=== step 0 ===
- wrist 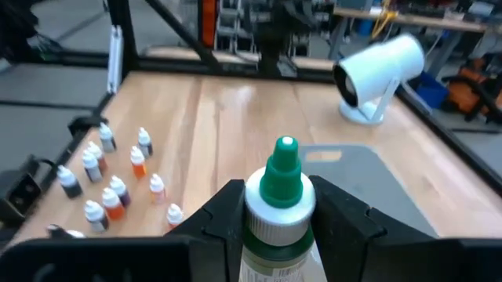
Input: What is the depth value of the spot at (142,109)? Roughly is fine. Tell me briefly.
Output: About 521 millimetres from the camera.
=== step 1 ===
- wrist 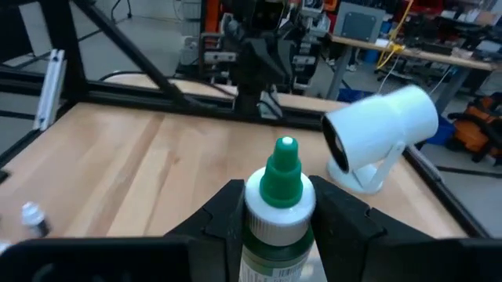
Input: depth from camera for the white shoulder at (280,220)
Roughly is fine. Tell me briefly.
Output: Looks like 82 millimetres.
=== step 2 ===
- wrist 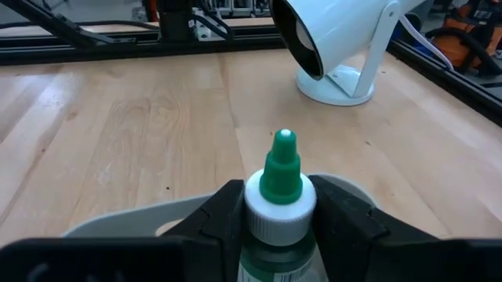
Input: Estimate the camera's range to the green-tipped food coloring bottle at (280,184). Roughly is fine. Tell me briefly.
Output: It's about 80 millimetres away.
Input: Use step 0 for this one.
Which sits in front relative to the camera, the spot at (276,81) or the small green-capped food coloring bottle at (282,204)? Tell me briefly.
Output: The small green-capped food coloring bottle at (282,204) is in front.
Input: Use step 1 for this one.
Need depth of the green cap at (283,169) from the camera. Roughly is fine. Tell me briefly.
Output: Estimated at 79 millimetres.
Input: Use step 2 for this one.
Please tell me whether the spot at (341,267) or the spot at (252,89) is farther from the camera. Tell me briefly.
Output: Farther: the spot at (252,89)
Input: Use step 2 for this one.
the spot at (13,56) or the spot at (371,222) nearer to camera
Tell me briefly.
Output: It's the spot at (371,222).
